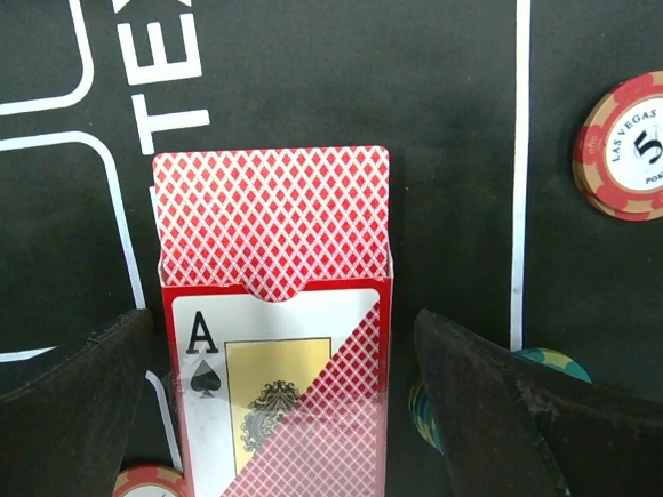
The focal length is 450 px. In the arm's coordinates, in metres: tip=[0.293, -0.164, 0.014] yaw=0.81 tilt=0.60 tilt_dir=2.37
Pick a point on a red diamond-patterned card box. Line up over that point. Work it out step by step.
Red diamond-patterned card box: pixel (274, 422)
Spot straight below the gripper: (283, 319)
Offset right in the picture ≈ -0.003 m
Offset up in the picture ≈ -0.026 m
Picture right, in the arm's axes = (cos(yaw), sin(yaw)) = (cos(0.81), sin(0.81)) = (0.689, 0.724)
Picture up, in the arm's axes = (-sin(yaw), cos(yaw)) = (-0.724, 0.689)
Move = offset right × picture right + offset up × picture up = -0.003 × (0.689, 0.724) + (-0.026) × (-0.724, 0.689) = (0.017, -0.020) m
Target = tip + move = (0.293, -0.164) + (0.017, -0.020) = (0.310, -0.184) m
Distance to move = √(0.017² + (-0.020)²) = 0.026 m
Lined up to begin with (within 0.02 m)? 0.026 ≥ 0.02, so no
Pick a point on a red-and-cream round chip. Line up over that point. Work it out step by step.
Red-and-cream round chip: pixel (623, 147)
Spot straight below the gripper: (283, 319)
Offset right in the picture ≈ 0.098 m
Offset up in the picture ≈ 0.057 m
Picture right, in the arm's axes = (cos(yaw), sin(yaw)) = (cos(0.81), sin(0.81)) = (0.689, 0.724)
Picture up, in the arm's axes = (-sin(yaw), cos(yaw)) = (-0.724, 0.689)
Move = offset right × picture right + offset up × picture up = 0.098 × (0.689, 0.724) + 0.057 × (-0.724, 0.689) = (0.026, 0.110) m
Target = tip + move = (0.293, -0.164) + (0.026, 0.110) = (0.319, -0.054) m
Distance to move = √(0.026² + 0.110²) = 0.113 m
Lined up to begin with (within 0.02 m)? 0.113 ≥ 0.02, so no
